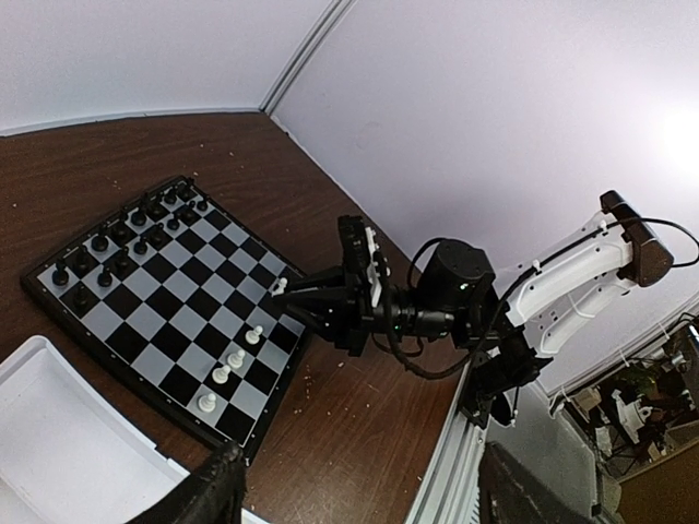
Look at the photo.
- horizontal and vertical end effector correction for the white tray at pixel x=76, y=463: Left 22.6 centimetres / down 13.5 centimetres.
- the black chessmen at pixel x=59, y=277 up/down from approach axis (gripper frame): Down 2.8 centimetres.
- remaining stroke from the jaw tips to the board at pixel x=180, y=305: 24.3 centimetres.
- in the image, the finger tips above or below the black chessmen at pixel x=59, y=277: Below.
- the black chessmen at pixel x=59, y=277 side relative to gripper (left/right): Left.
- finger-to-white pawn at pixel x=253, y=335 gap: 30.9 centimetres.
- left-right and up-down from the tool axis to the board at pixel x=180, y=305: Left 19.1 centimetres / down 9.0 centimetres.
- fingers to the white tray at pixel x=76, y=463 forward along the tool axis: 5.9 centimetres.
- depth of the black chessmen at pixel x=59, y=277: 26.8 centimetres.
